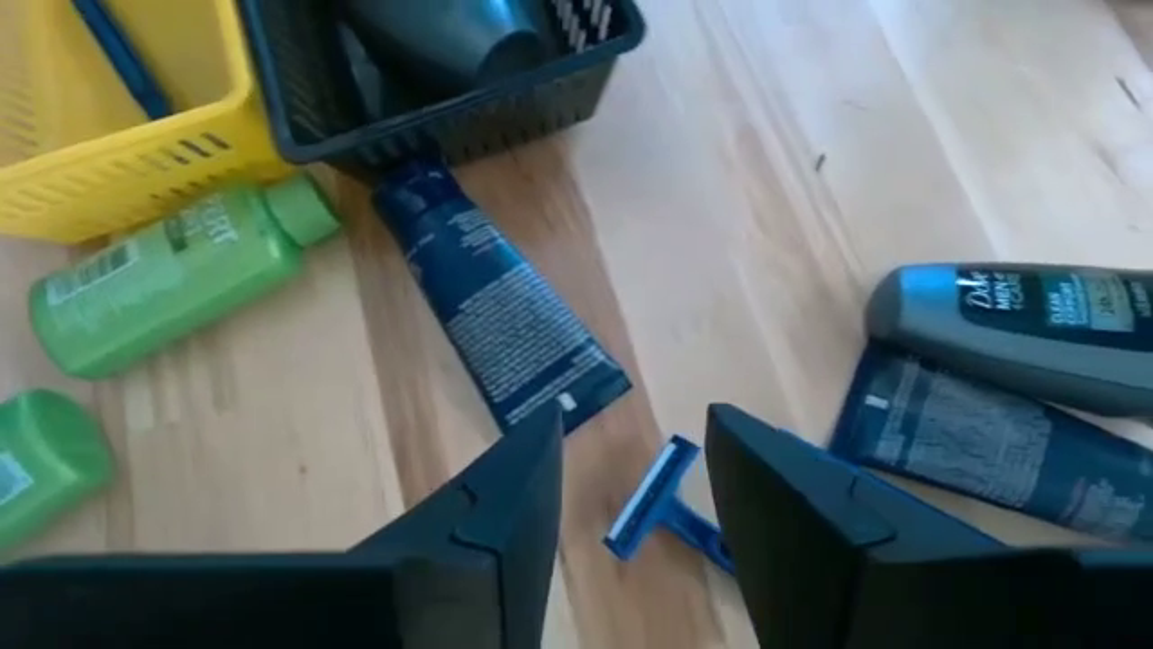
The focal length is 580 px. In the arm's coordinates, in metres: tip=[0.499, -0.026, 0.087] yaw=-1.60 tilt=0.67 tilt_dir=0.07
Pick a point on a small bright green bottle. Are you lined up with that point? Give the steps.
Small bright green bottle: at (172, 264)
Going straight down, the gripper lands at: (640, 459)
Offset right in the image: about -0.150 m
Offset up in the image: about 0.059 m
Image right, in the arm's axes = (cos(yaw), sin(yaw)) = (cos(-1.60), sin(-1.60)) = (-0.029, -1.000)
Image up, in the arm's axes = (-sin(yaw), cos(yaw)) = (1.000, -0.029)
Move = offset right * image right + offset up * image up = -0.150 * (-0.029, -1.000) + 0.059 * (1.000, -0.029) = (0.063, 0.148) m
New position = tip + move = (0.499, -0.026) + (0.063, 0.148) = (0.562, 0.122) m
Length of the move = sqrt(0.063^2 + 0.148^2) = 0.161 m
Lined up (within 0.02 m)? 0.161 >= 0.02, so no
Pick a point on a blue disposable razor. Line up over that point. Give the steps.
Blue disposable razor: at (653, 502)
Going straight down, the gripper lands at: (640, 459)
Offset right in the image: about 0.003 m
Offset up in the image: about -0.014 m
Image right, in the arm's axes = (cos(yaw), sin(yaw)) = (cos(-1.60), sin(-1.60)) = (-0.029, -1.000)
Image up, in the arm's axes = (-sin(yaw), cos(yaw)) = (1.000, -0.029)
Move = offset right * image right + offset up * image up = 0.003 * (-0.029, -1.000) + (-0.014) * (1.000, -0.029) = (-0.014, -0.003) m
New position = tip + move = (0.499, -0.026) + (-0.014, -0.003) = (0.485, -0.029) m
Length of the move = sqrt((-0.014)^2 + (-0.003)^2) = 0.014 m
Lined up before moving (within 0.02 m)? 0.014 < 0.02, so yes
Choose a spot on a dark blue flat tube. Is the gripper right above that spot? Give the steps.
Dark blue flat tube: at (496, 298)
Going straight down, the gripper lands at: (640, 459)
Offset right in the image: about -0.044 m
Offset up in the image: about 0.049 m
Image right, in the arm's axes = (cos(yaw), sin(yaw)) = (cos(-1.60), sin(-1.60)) = (-0.029, -1.000)
Image up, in the arm's axes = (-sin(yaw), cos(yaw)) = (1.000, -0.029)
Move = offset right * image right + offset up * image up = -0.044 * (-0.029, -1.000) + 0.049 * (1.000, -0.029) = (0.050, 0.043) m
New position = tip + move = (0.499, -0.026) + (0.050, 0.043) = (0.549, 0.017) m
Length of the move = sqrt(0.050^2 + 0.043^2) = 0.066 m
Lined up (within 0.02 m)? 0.066 >= 0.02, so no
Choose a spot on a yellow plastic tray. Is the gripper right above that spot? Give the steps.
Yellow plastic tray: at (108, 164)
Going straight down, the gripper lands at: (640, 459)
Offset right in the image: about -0.157 m
Offset up in the image: about 0.082 m
Image right, in the arm's axes = (cos(yaw), sin(yaw)) = (cos(-1.60), sin(-1.60)) = (-0.029, -1.000)
Image up, in the arm's axes = (-sin(yaw), cos(yaw)) = (1.000, -0.029)
Move = offset right * image right + offset up * image up = -0.157 * (-0.029, -1.000) + 0.082 * (1.000, -0.029) = (0.087, 0.155) m
New position = tip + move = (0.499, -0.026) + (0.087, 0.155) = (0.586, 0.129) m
Length of the move = sqrt(0.087^2 + 0.155^2) = 0.178 m
Lined up (within 0.02 m)? 0.178 >= 0.02, so no
